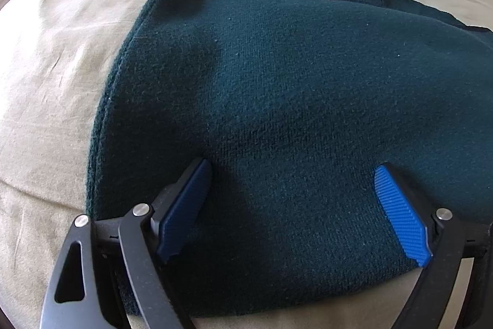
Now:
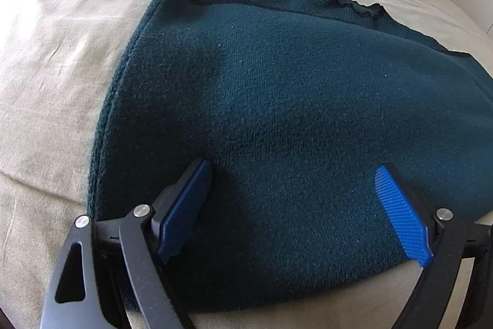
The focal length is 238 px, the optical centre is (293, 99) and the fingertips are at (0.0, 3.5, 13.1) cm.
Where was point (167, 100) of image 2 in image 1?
[160, 102]
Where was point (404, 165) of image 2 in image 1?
[422, 155]
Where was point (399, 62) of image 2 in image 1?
[413, 39]
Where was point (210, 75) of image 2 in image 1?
[205, 73]
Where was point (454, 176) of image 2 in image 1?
[479, 164]
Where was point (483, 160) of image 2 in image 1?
out of view
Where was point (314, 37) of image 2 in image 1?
[317, 20]
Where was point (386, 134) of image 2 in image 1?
[401, 121]
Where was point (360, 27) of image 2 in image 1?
[370, 6]
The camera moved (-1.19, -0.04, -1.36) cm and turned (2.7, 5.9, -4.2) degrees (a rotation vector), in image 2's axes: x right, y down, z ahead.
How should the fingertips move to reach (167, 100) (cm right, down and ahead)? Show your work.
Same point in image 1: (160, 102)
Lens distortion: significant, but it mostly cancels in the depth
Corrected for the turn = (160, 102) rotated by (-2.7, -5.9, 4.2) degrees = (125, 102)
Disparity in x = 125 - 167 = -42 px
Pixels from centre = 125 - 293 = -168 px
Depth = (focal length * move right - pixels from centre * move ahead) / disparity = (238 * (-1.19) - (-168) * (-1.36)) / (-42) = (-283.22 - 228.48) / (-42) = -511.7 / (-42) = 12.2 cm
Right of the camera ≈ -7.2 cm
Down from the camera ≈ 0.1 cm
From the fingertips = (right, down, depth) - fingertips = (-7.2, 0.1, 12.2) - (0.0, 3.5, 13.1) = (-7.2, -3.4, -0.9) cm
Would closing now pinch that exact spot? no
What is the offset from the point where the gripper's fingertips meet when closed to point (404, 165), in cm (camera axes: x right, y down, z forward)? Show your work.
Same point in image 1: (422, 155)
Lens distortion: too large to triangulate
Estimated depth ≈ 13.7 cm
Right of the camera ≈ 7.1 cm
Down from the camera ≈ 4.2 cm
From the fingertips = (right, down, depth) - fingertips = (7.1, 4.2, 13.7) - (0.0, 3.5, 13.1) = (7.1, 0.7, 0.6) cm
Would closing now pinch that exact spot? no
